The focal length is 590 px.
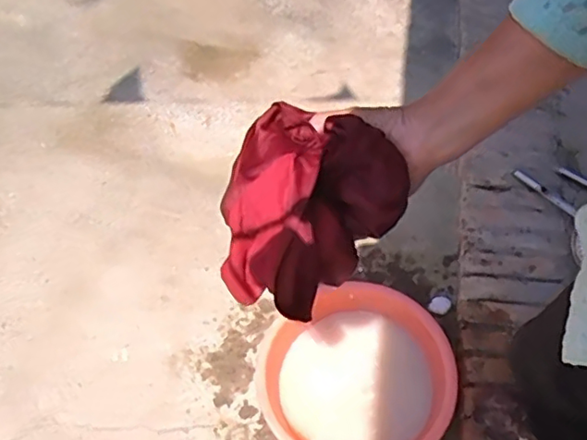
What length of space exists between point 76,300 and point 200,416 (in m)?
0.403

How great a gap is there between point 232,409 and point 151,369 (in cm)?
19.9

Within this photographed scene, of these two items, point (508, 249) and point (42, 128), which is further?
point (42, 128)

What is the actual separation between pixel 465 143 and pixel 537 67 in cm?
7.9

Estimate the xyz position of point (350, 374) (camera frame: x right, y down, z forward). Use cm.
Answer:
(11.4, 30.5, 117.7)

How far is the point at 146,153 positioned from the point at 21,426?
723mm

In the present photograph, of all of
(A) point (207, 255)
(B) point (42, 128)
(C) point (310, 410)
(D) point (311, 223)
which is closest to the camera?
(D) point (311, 223)

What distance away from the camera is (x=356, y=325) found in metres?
1.212

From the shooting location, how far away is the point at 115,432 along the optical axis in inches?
46.90

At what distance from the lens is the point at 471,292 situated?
1217mm

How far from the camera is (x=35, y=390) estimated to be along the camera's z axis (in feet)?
4.066

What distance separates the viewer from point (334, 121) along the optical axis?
47.9cm

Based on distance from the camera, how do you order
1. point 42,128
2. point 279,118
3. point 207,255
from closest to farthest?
point 279,118 → point 207,255 → point 42,128

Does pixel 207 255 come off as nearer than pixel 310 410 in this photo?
No

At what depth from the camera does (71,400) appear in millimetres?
1221

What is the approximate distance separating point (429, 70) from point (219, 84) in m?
0.610

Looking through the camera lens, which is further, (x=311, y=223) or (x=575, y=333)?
(x=575, y=333)

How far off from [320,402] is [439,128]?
81.0 centimetres

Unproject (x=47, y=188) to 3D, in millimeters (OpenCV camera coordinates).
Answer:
(-632, -83, 1541)

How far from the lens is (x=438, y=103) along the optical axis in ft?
1.546

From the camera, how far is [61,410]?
1.210 metres

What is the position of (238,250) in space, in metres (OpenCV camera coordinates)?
(-0.043, 0.023, 0.462)

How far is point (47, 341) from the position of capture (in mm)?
1308
